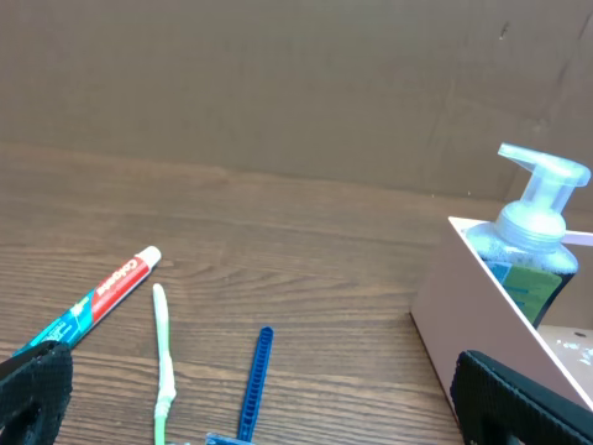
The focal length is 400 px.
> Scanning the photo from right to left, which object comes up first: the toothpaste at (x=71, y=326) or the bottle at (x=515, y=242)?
The bottle
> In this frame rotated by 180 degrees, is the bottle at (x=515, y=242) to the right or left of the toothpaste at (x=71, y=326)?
Left
